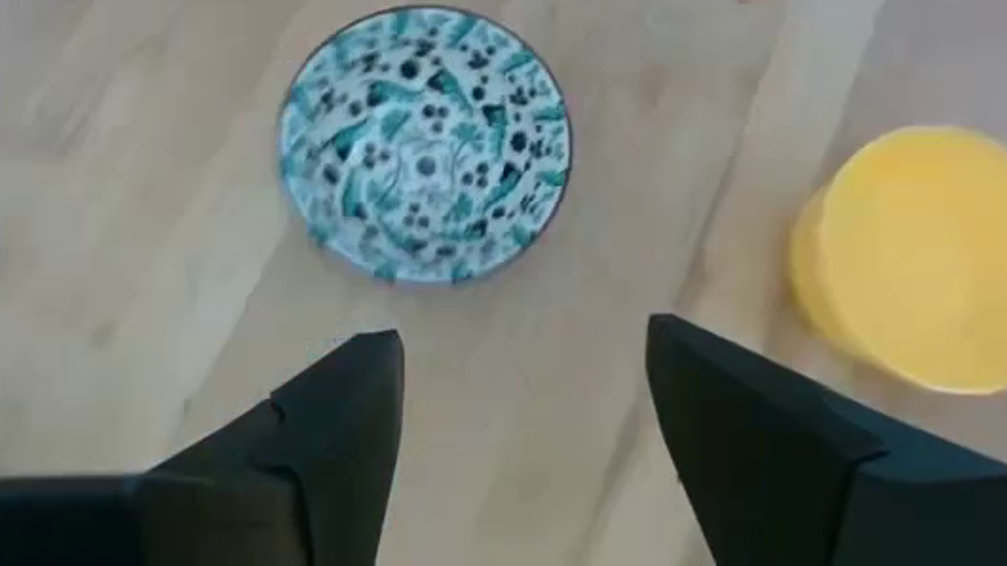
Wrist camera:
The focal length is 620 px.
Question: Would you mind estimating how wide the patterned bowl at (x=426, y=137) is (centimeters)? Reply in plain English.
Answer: Probably around 12.0cm.

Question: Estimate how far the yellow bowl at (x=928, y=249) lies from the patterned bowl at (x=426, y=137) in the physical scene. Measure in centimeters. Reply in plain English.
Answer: roughly 26.0cm

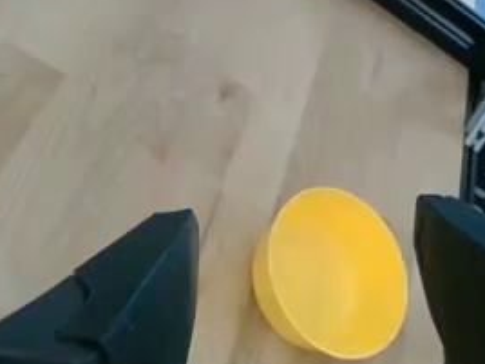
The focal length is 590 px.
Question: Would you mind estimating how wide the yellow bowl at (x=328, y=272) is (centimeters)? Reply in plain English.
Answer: Probably around 11.2cm.

